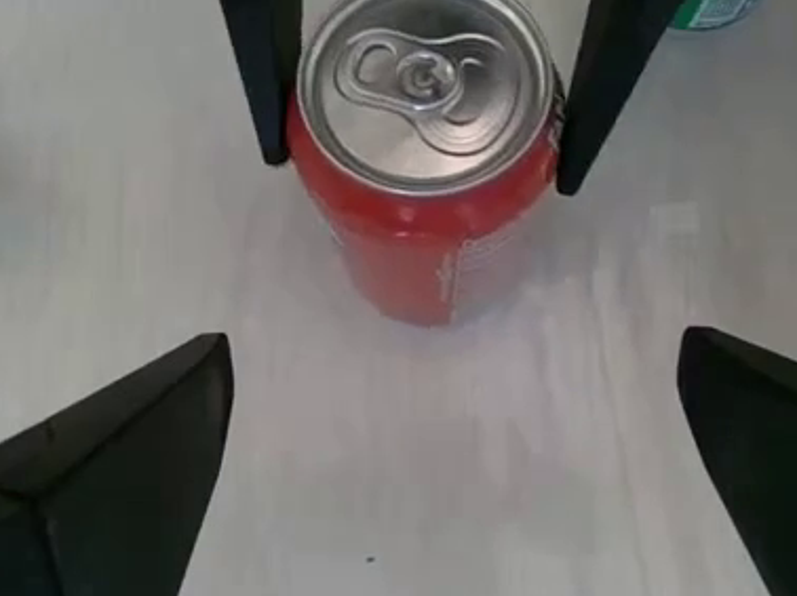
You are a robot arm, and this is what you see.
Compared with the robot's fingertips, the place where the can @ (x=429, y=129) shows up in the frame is higher.
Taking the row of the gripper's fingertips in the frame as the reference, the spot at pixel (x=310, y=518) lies below it.
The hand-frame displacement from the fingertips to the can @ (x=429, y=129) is 0.3 cm left, 3.0 cm up and 4.8 cm forward.
